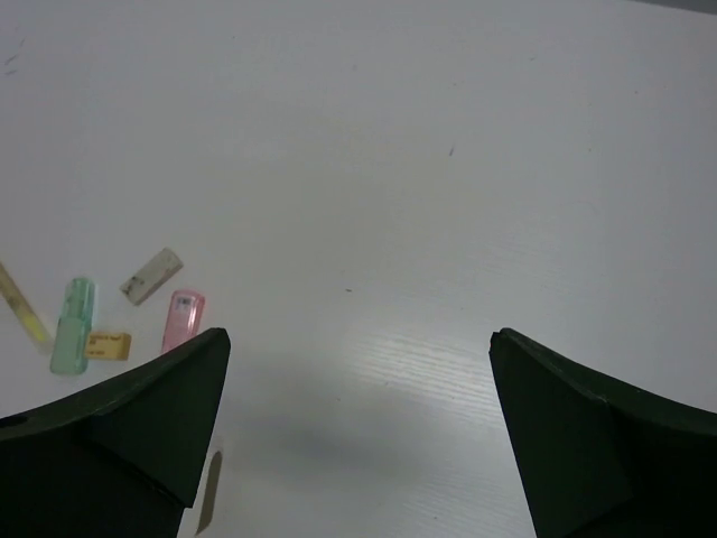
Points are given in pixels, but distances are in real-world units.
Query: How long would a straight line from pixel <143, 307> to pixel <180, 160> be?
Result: 144 millimetres
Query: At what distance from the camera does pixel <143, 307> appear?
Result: 386 millimetres
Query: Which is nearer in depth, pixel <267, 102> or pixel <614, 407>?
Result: pixel <614, 407>
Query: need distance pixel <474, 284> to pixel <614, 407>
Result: 305 millimetres
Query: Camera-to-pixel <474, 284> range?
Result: 380 millimetres
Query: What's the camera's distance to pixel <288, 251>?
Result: 394 millimetres
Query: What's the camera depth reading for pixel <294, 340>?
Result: 374 millimetres
